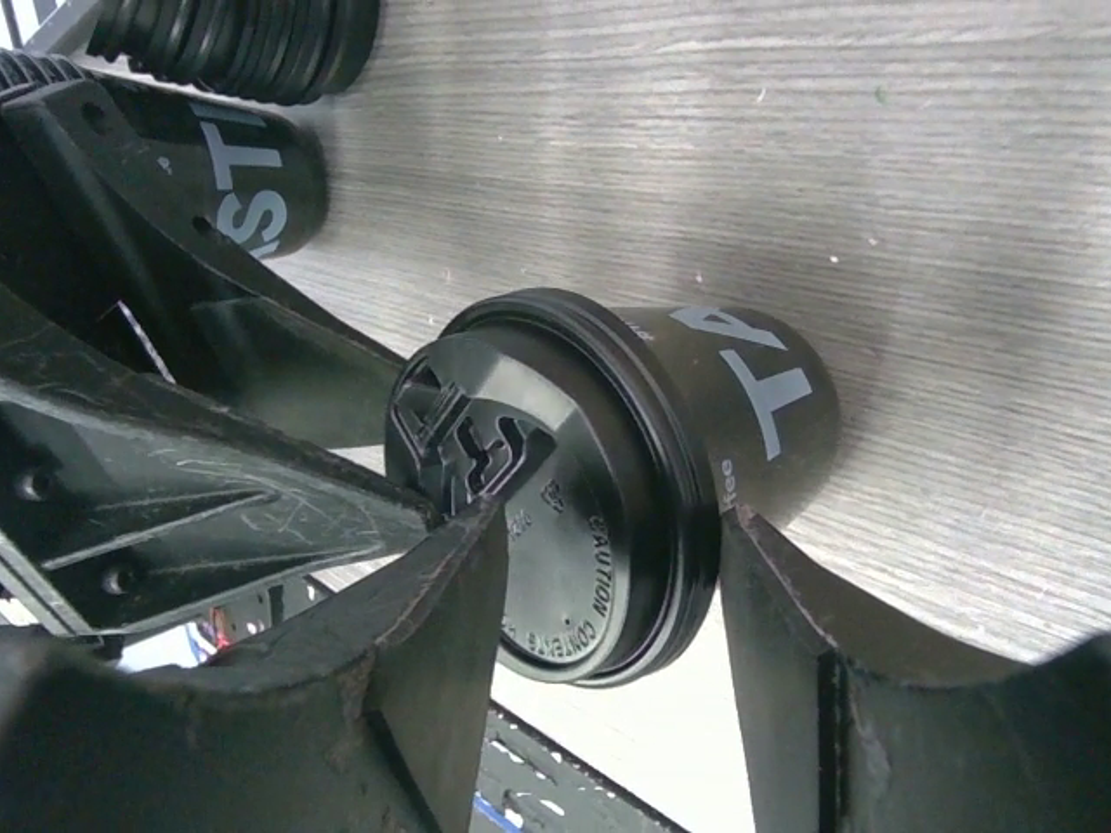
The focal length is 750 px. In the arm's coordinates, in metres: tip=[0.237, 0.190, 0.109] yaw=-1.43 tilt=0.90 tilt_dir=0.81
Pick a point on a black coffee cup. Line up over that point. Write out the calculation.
Black coffee cup: at (632, 417)
Going straight down, the gripper lands at: (611, 517)
Error right in the image ≈ 0.006 m
Error up in the image ≈ 0.021 m
Image right, in the arm's axes = (cos(yaw), sin(yaw)) = (cos(-1.43), sin(-1.43)) = (0.140, -0.990)
Image up, in the arm's axes = (-sin(yaw), cos(yaw)) = (0.990, 0.140)
Move = error right * image right + error up * image up = 0.006 * (0.140, -0.990) + 0.021 * (0.990, 0.140) = (0.022, -0.003) m
New position = tip + move = (0.237, 0.190) + (0.022, -0.003) = (0.259, 0.187) m
Length of the move = sqrt(0.022^2 + (-0.003)^2) = 0.022 m
Lined up before the move (within 0.02 m)? 0.022 >= 0.02, so no
